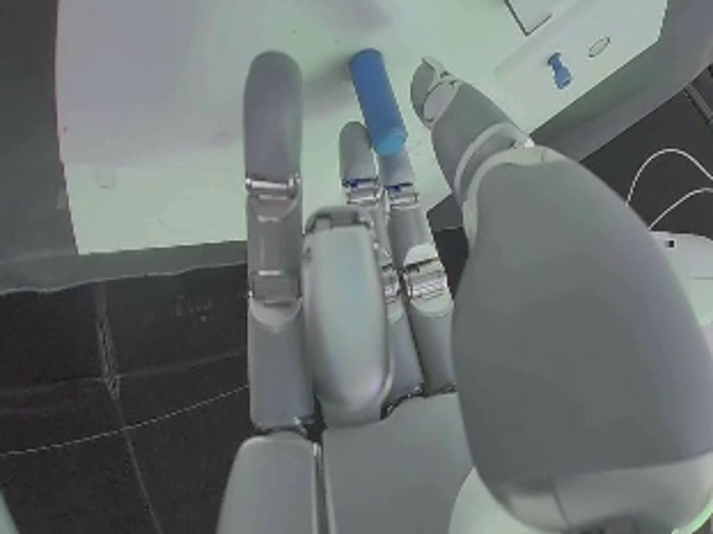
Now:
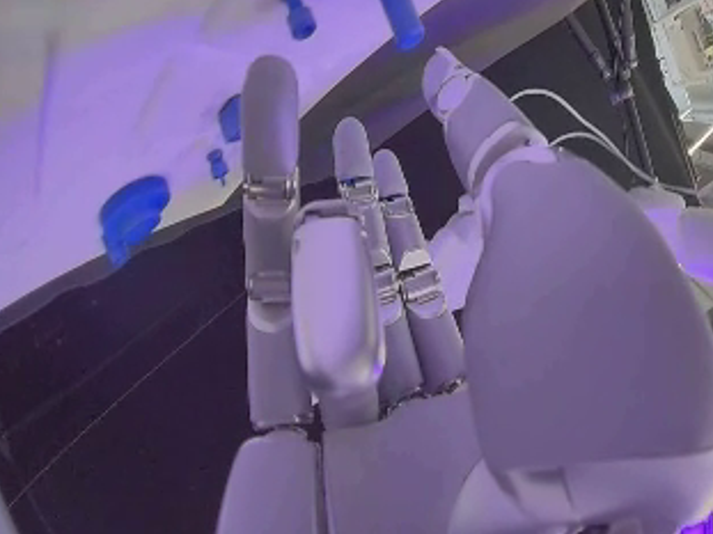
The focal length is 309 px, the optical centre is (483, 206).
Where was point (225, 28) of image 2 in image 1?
[505, 71]
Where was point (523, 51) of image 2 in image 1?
[651, 120]
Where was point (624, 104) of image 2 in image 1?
out of view
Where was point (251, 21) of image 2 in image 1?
[519, 70]
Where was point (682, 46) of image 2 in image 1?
out of view
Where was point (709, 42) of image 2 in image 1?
out of view
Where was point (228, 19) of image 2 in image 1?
[510, 65]
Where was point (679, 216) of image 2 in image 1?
out of view
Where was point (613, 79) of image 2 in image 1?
out of view
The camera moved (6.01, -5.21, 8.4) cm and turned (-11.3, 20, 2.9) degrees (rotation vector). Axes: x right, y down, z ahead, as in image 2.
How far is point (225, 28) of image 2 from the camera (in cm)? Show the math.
In image 1: (505, 71)
Lens distortion: too large to triangulate
Depth ≈ 10.6 cm
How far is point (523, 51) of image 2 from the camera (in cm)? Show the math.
In image 1: (651, 120)
Lens distortion: too large to triangulate
Depth ≈ 64.9 cm
